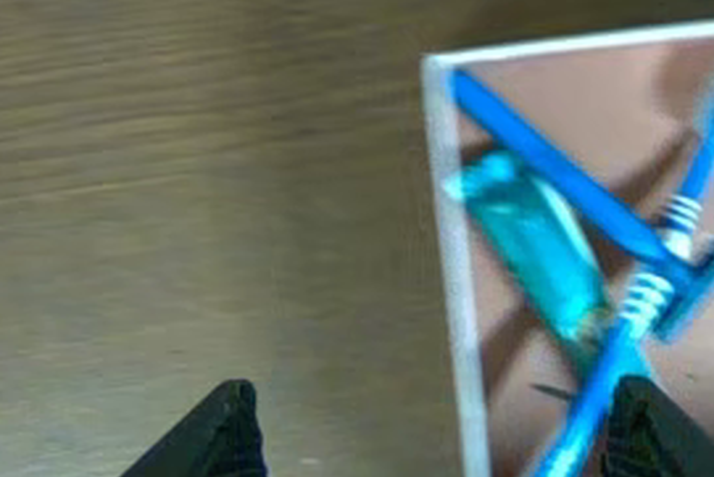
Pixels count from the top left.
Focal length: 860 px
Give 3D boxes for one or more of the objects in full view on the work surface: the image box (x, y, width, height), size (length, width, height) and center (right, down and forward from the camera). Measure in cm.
1. teal plastic object: [453, 150, 161, 229]; [7.8, 2.9, 1.8]; [6.5, 0.5, 29.6] cm

